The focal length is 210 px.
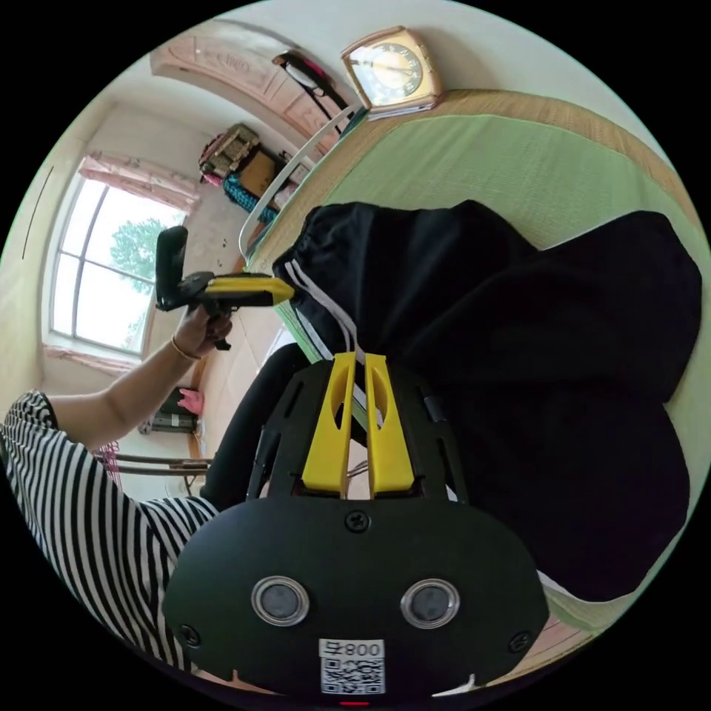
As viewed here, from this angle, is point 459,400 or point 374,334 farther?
point 374,334

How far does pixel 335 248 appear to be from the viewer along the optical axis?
0.911ft

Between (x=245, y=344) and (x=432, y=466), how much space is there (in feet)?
5.981

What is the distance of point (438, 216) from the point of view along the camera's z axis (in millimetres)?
182

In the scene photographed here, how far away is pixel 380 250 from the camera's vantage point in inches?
8.84

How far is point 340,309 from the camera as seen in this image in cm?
25.2

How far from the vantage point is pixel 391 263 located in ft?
0.742

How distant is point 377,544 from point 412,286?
0.707 ft

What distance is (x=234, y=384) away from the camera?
64.32 inches

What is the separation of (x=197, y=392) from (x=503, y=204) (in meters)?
3.109

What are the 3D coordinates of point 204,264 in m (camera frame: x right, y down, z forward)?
(-1.710, -1.087, 1.787)

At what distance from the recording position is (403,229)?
22.0cm

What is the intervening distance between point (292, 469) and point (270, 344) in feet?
4.604

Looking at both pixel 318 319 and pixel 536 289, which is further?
pixel 318 319

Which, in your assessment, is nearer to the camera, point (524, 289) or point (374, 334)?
point (524, 289)

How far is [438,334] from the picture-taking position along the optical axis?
7.09 inches

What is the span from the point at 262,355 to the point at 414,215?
1391 mm

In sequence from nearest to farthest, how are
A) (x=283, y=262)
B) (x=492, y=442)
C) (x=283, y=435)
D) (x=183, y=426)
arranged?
(x=283, y=435) < (x=492, y=442) < (x=283, y=262) < (x=183, y=426)

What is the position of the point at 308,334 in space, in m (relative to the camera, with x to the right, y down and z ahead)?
(-0.066, -0.037, 0.274)

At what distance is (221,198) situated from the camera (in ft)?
4.827

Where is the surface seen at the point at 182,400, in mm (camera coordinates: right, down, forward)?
(-2278, 501, 2106)

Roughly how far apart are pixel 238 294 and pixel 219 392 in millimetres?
2152

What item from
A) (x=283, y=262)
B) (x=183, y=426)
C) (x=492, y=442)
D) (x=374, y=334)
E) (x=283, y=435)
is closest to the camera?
(x=283, y=435)
